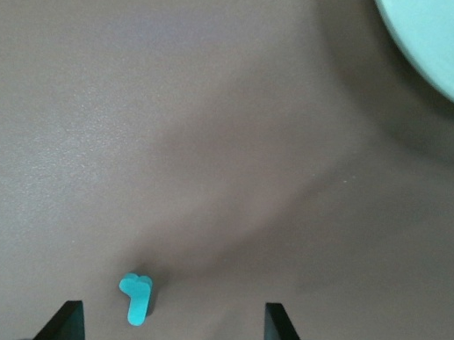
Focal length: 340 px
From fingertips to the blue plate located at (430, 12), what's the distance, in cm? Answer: From the end effector fingertips to the blue plate located at (430, 12) it is 18.1cm.
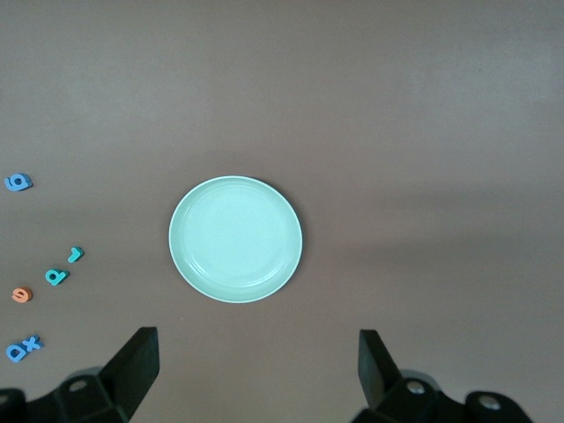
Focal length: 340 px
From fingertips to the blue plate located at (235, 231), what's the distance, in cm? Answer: From the end effector fingertips to the blue plate located at (235, 231) it is 36.9cm.
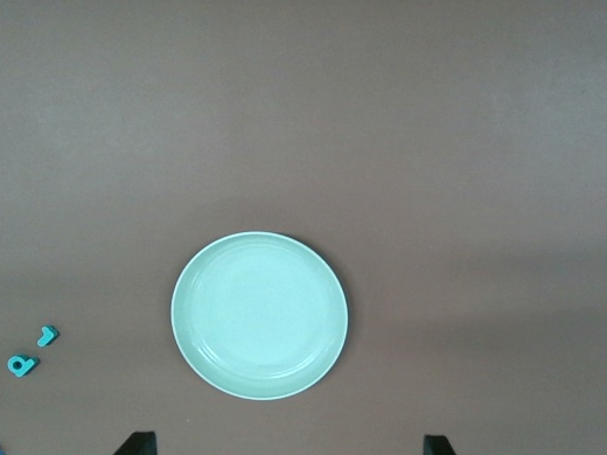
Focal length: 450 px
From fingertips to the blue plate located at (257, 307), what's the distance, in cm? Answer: From the end effector fingertips to the blue plate located at (257, 307) it is 37.0cm.
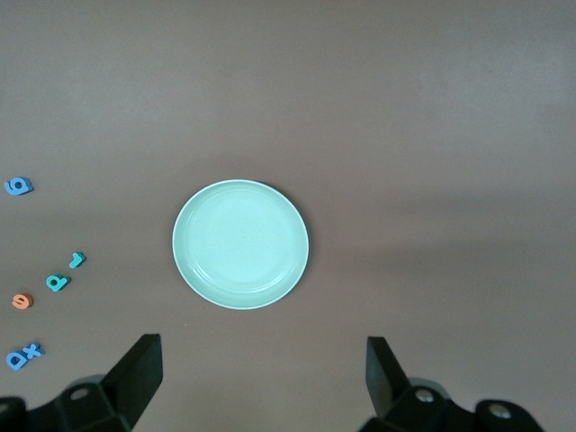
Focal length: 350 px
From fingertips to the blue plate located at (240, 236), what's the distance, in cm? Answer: From the end effector fingertips to the blue plate located at (240, 236) it is 36.9cm.
